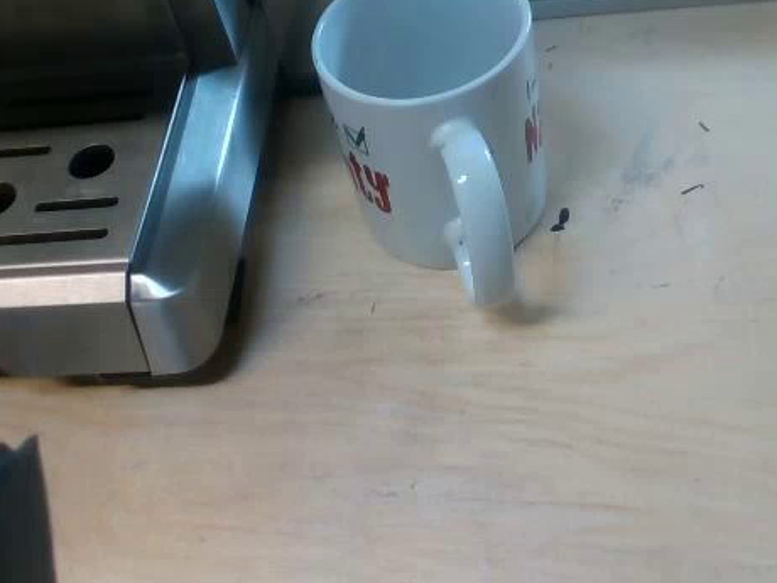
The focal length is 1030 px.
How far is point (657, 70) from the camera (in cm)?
47.9
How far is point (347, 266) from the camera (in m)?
0.434
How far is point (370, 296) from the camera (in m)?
0.422
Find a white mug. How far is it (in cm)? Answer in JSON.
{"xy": [431, 108], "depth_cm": 35.0}
